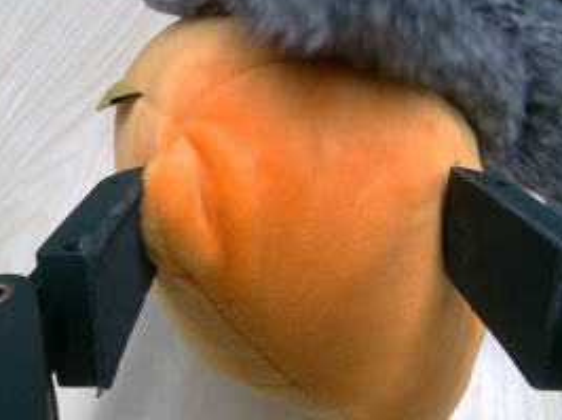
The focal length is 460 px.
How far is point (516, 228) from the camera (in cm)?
7.6
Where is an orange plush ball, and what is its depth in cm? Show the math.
Position in the image: (294, 150)
Edge pixels: (141, 223), (439, 215)
Size in the image = √((439 − 141)² + (223 − 215)²) = 298 px
True size ≈ 5.9 cm
Distance = focal length × true size / size in the image = 460 × 5.9 / 298 = 9.1 cm
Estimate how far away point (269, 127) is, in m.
0.091
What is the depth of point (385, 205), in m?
0.087
